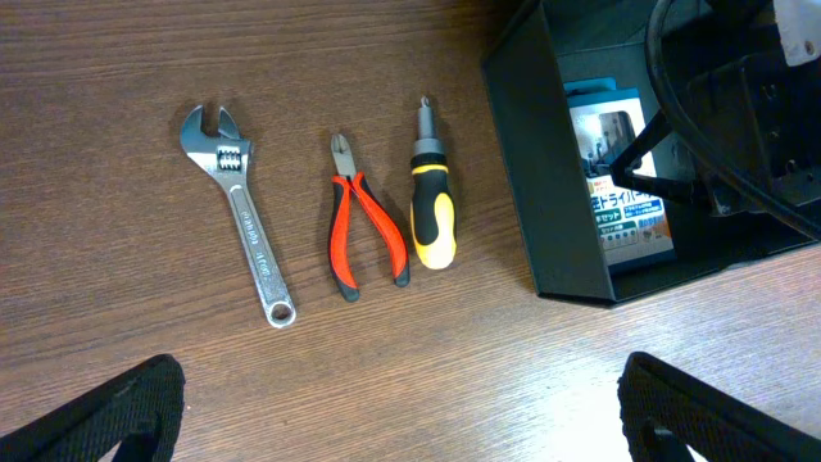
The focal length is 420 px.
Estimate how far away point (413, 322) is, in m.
0.290
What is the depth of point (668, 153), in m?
0.335
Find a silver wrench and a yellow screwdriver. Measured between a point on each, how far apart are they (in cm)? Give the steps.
Silver wrench: pixel (218, 153), depth ≈ 26.0 cm
Yellow screwdriver: pixel (431, 205), depth ≈ 26.9 cm
Offset across the image ≈ 13.8 cm
Depth offset = 26.9 − 26.0 = 0.9 cm
Total distance = √(offset across the image² + depth offset²) = √(13.8² + 0.9²) = 13.8 cm
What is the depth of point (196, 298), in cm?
26.2
